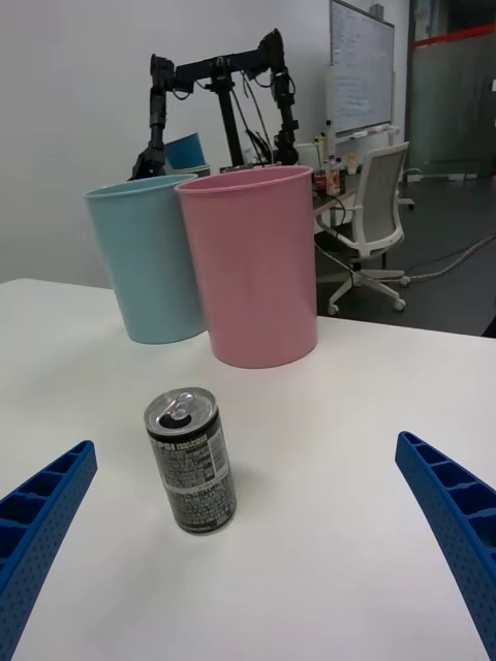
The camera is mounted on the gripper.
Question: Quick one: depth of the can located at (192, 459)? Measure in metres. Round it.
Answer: Looks like 0.27 m.

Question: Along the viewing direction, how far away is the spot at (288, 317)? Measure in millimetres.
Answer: Roughly 487 mm from the viewpoint.

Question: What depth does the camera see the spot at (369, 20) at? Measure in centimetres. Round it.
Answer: It's 351 cm away.

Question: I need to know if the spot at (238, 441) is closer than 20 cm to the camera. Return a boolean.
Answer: false

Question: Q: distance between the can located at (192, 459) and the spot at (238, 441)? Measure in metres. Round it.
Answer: approx 0.13 m

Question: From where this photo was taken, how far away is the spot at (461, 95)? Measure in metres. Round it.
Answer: Close to 5.74 m.

